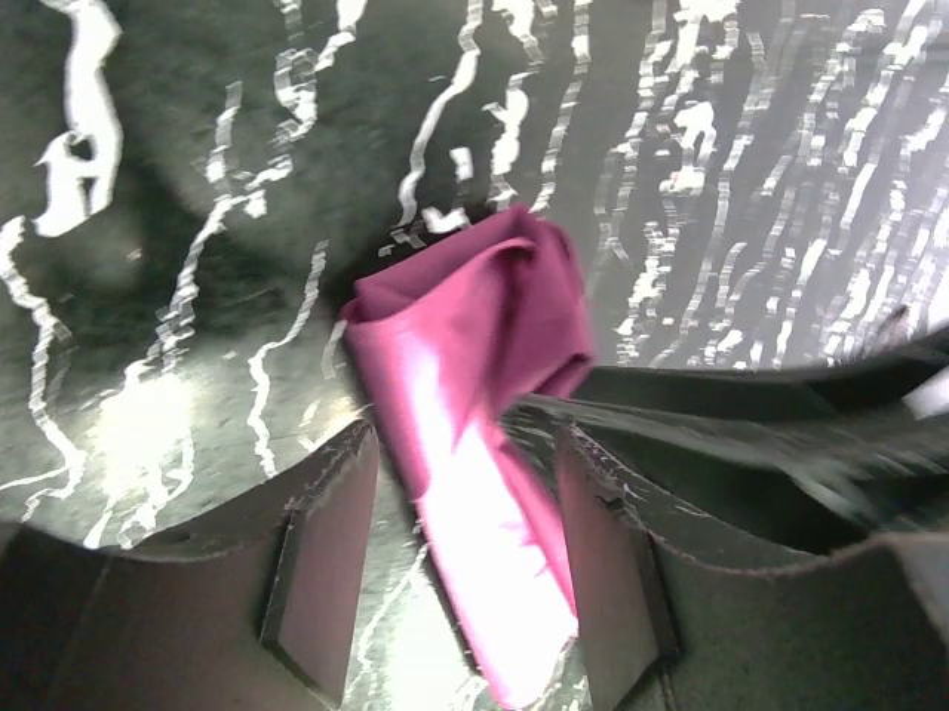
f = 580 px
Would the tool's pointing direction hit within 0.03 metres of the cloth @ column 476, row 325? Write 1 for yes and 0 for no.
Answer:
1
Give me the depth of the cloth. Tell me briefly.
Answer:
Approximately 0.199 metres.
